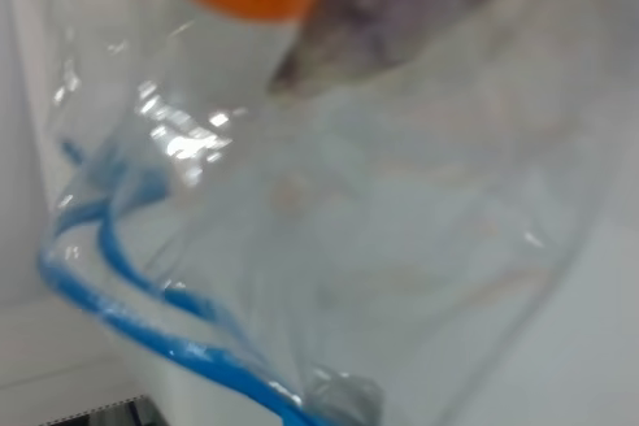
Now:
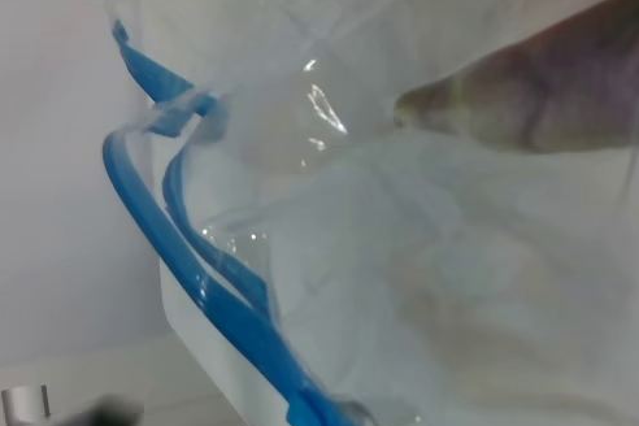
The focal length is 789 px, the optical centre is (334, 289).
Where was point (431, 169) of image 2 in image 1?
[267, 111]
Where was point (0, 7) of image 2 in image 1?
out of view
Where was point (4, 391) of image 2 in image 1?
out of view
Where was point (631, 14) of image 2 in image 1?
out of view
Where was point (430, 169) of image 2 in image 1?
[265, 111]
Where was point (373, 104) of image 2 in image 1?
[213, 42]
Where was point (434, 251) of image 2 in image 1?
[274, 198]
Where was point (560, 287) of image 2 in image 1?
[382, 234]
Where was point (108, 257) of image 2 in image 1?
out of view
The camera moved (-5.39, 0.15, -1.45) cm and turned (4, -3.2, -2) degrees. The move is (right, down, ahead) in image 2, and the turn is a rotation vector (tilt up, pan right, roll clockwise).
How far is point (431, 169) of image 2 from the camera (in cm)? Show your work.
In image 1: (267, 111)
Lens distortion: small
Without the rotation = (267, 111) rotated by (-4, 3.2, 2) degrees = (317, 167)
Shift in x = 317 - 431 = -114 px
Pixels from centre = 317 - 334 = -17 px
Depth = (focal length * move right - pixels from centre * move ahead) / shift = (789 * (-5.39) - (-17) * (-1.45)) / (-114) = (-4252.71 - 24.65) / (-114) = -4277.36 / (-114) = 37.5 cm
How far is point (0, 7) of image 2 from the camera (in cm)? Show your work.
In image 1: out of view, so can't triangulate
Depth ≈ 72.9 cm
